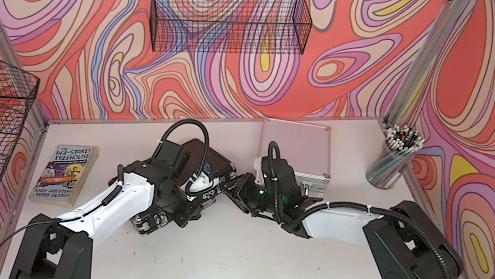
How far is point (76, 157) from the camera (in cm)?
109.4
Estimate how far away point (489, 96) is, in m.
0.840
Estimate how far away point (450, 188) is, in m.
0.982
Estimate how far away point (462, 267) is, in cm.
51.3
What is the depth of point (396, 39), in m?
1.041
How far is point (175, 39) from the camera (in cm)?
104.1
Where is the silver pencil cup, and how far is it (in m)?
(401, 143), 0.928 m
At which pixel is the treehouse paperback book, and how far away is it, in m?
(66, 172), 1.054 m
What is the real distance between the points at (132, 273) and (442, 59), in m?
1.010
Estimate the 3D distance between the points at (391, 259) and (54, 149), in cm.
96.8
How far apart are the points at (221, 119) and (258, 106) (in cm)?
13.1
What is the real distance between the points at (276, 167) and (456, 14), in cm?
66.6
